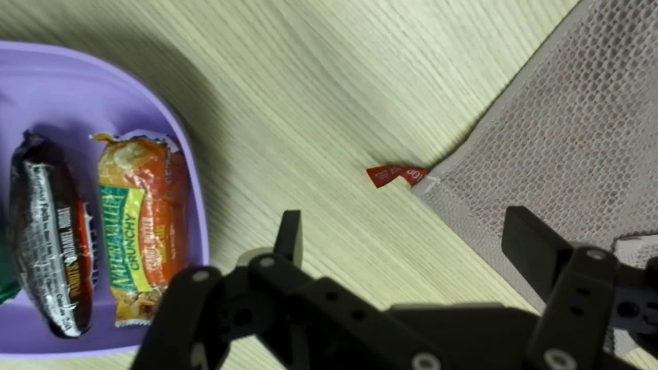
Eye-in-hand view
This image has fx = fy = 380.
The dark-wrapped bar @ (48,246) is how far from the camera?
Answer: 0.21 m.
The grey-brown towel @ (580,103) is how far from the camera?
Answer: 0.23 m.
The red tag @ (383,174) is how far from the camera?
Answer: 0.22 m.
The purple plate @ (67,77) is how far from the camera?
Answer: 0.19 m.
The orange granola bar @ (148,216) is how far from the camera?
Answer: 0.20 m.
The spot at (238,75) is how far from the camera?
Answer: 0.21 m.
